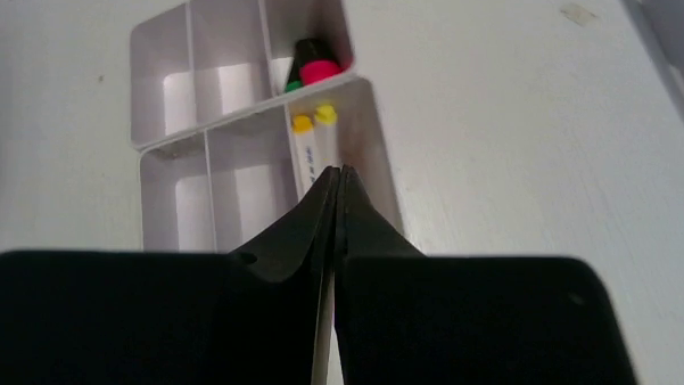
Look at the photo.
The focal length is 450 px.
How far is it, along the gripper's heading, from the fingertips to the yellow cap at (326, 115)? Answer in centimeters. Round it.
Close to 9 cm.
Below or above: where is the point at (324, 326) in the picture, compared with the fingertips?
The point at (324, 326) appears below the fingertips in the picture.
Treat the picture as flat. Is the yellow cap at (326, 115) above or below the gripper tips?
The yellow cap at (326, 115) appears above the gripper tips in the picture.
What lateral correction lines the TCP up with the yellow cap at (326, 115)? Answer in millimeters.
14 mm left.
